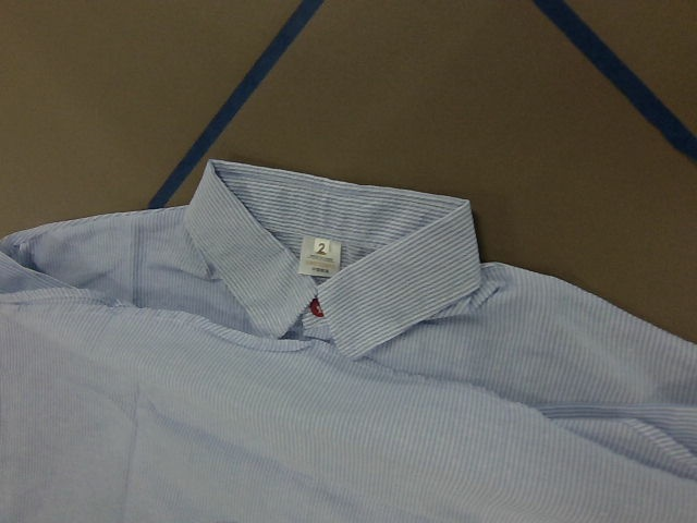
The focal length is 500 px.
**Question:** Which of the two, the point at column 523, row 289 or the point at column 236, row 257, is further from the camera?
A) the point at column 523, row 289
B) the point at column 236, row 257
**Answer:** B

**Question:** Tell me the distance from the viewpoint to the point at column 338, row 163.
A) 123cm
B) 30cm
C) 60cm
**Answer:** B

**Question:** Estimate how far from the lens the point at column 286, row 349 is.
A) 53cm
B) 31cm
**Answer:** B

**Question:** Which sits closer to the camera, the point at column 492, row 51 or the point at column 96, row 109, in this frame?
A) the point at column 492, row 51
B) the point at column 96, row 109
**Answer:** A

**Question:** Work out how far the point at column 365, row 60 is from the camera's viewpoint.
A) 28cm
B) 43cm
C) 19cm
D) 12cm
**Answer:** A

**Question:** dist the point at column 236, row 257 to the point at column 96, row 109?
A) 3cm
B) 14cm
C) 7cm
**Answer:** B

